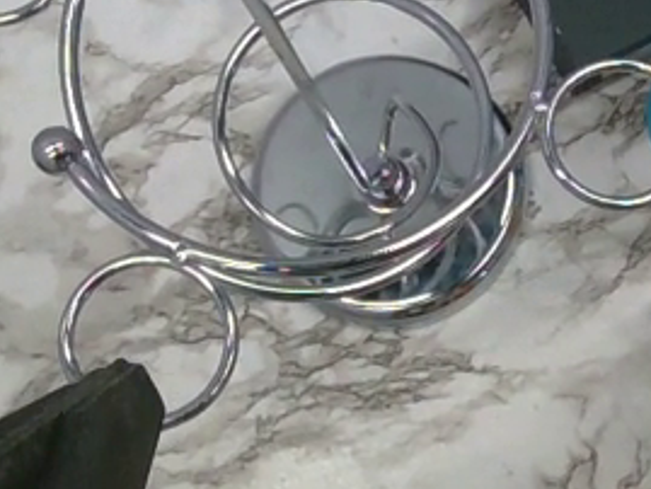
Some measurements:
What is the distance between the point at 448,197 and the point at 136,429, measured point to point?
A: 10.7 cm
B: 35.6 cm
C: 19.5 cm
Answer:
B
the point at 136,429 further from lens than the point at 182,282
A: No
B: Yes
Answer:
A
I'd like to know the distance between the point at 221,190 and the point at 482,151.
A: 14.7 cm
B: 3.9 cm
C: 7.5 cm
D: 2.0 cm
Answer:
A
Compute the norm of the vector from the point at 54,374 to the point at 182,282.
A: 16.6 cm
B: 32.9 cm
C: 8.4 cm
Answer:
C
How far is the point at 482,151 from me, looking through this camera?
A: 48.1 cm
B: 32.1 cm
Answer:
A
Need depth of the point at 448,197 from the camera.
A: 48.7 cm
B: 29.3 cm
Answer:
A
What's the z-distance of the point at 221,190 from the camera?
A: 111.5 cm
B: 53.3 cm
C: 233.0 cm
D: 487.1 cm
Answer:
B
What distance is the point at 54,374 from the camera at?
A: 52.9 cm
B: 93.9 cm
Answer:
A
